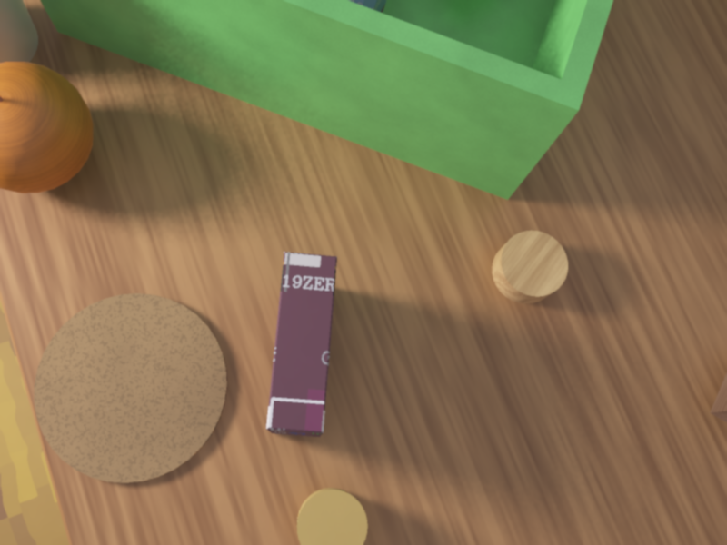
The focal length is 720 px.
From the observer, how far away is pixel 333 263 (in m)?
0.361

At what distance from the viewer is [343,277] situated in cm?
43.0

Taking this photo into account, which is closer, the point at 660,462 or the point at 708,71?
the point at 660,462

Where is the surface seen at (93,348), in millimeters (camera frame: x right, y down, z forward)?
(-151, 42, 404)

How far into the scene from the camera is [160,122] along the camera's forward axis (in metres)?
0.444

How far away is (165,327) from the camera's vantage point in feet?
1.344

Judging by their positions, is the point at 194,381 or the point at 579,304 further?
the point at 579,304

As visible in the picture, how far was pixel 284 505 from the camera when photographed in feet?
1.296

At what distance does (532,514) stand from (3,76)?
0.368 m

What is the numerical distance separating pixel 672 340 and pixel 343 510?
22.2 cm

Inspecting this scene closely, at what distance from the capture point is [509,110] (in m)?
0.355

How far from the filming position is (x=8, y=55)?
0.427 metres

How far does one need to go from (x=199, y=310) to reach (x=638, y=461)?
267 mm

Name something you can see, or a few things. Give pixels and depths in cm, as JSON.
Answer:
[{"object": "box", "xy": [302, 345], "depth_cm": 34.9}, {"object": "coaster", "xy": [130, 388], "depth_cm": 40.0}, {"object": "cylinder", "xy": [530, 267], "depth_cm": 41.9}]

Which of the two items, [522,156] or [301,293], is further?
[522,156]

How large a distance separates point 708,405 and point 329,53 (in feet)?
0.977

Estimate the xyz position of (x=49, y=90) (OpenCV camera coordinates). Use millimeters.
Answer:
(-165, -96, 380)

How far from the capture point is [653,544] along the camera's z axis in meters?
0.406
